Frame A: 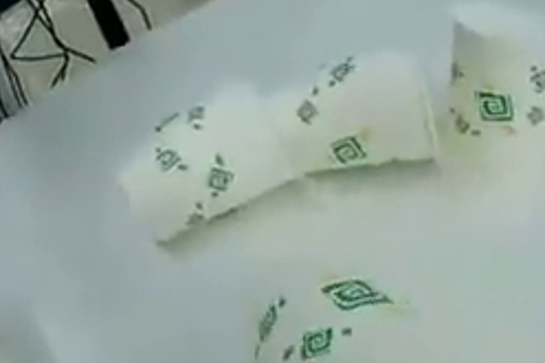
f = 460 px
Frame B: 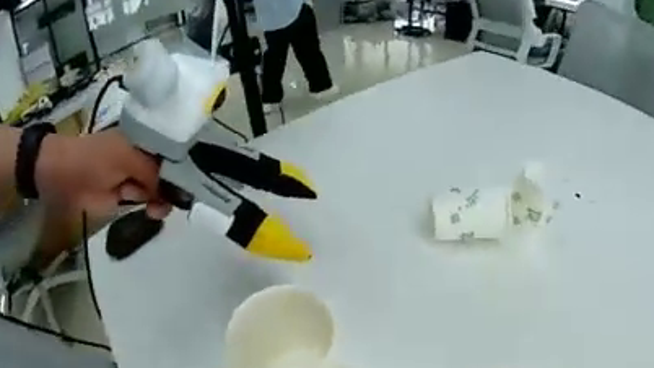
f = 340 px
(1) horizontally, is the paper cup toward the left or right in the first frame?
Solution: right
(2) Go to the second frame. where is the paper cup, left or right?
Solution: right
